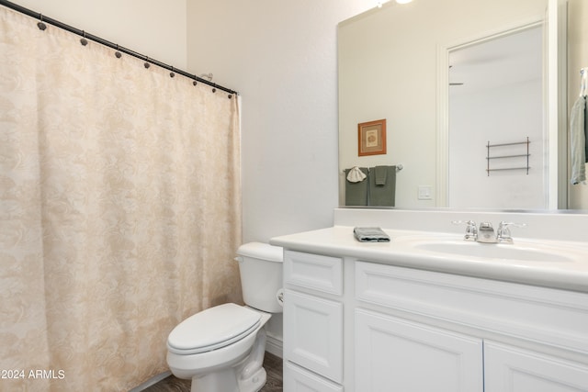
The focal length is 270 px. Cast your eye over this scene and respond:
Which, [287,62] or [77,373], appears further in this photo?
[287,62]

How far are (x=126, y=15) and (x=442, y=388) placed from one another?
2.62 meters

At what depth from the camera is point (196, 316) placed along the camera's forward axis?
1.37 metres

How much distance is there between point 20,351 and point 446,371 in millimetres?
1539

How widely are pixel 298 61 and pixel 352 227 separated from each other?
1043mm

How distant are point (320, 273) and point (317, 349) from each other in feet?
0.92

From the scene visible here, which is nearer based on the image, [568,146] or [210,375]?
[568,146]

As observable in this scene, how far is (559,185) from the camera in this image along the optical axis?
100 cm

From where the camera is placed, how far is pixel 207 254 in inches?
68.9

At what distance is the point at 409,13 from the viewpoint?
129 centimetres

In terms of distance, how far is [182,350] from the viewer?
1.12 metres

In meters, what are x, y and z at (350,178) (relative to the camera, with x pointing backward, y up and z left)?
(-1.46, 0.09, -0.31)

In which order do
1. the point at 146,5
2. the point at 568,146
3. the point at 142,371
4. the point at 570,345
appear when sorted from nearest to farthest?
the point at 570,345, the point at 568,146, the point at 142,371, the point at 146,5

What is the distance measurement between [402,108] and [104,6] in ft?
6.52

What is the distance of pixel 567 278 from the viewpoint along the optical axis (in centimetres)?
59

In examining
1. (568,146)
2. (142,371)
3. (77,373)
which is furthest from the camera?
(142,371)

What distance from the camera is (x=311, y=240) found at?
1.05 metres

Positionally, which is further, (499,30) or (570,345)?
(499,30)

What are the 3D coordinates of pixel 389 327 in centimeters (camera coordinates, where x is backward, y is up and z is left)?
(-83, -41, -29)

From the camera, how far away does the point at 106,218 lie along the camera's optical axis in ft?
4.31

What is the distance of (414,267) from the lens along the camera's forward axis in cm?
79

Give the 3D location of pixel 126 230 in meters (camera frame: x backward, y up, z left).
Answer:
(-1.38, -0.18, 0.86)

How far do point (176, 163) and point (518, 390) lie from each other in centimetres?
169
